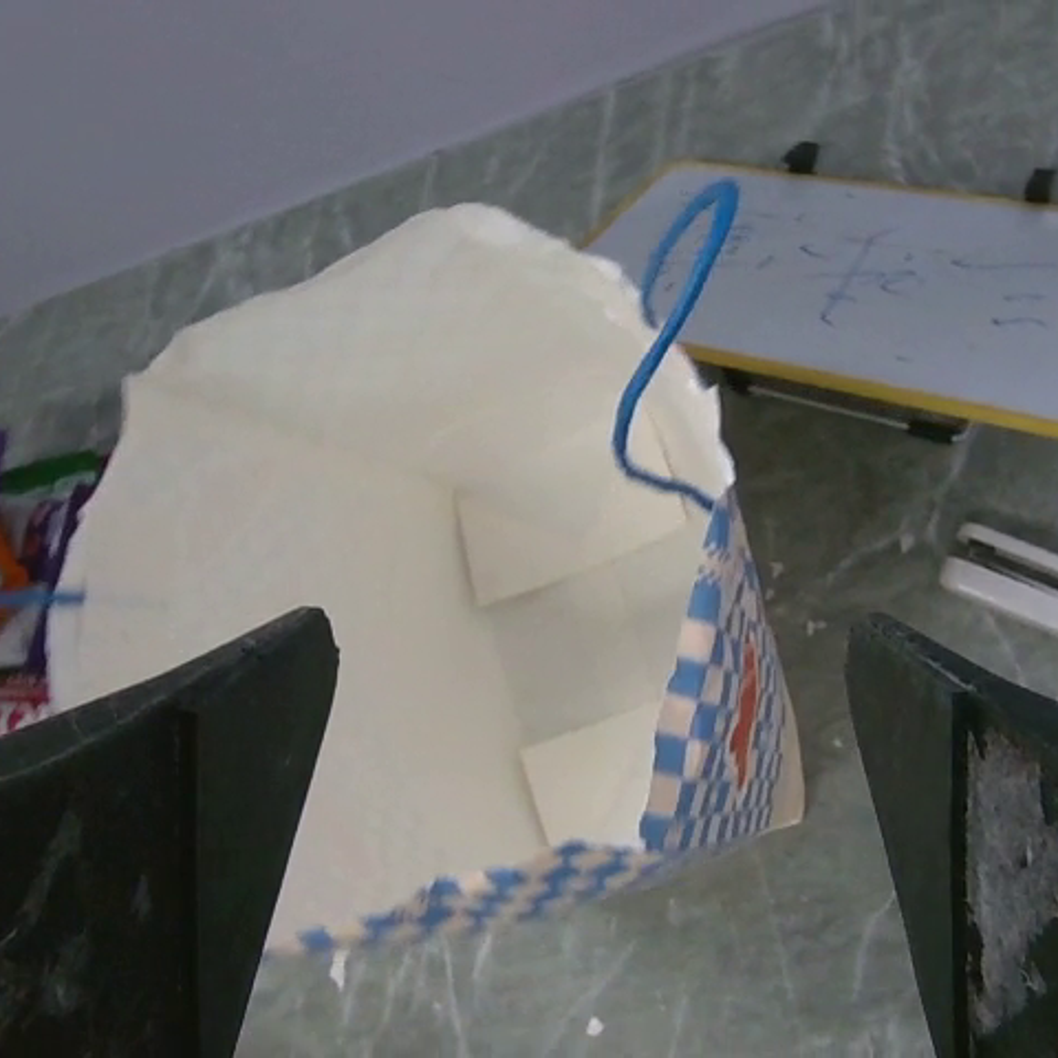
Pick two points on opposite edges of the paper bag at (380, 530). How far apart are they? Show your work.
True size ≈ 24.5 cm
Edge pixels: (319, 275), (476, 926)
Size in the image = √((476 − 319)² + (926 − 275)²) = 670 px
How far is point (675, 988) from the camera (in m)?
0.491
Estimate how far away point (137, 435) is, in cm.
36.2
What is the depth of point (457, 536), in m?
0.597
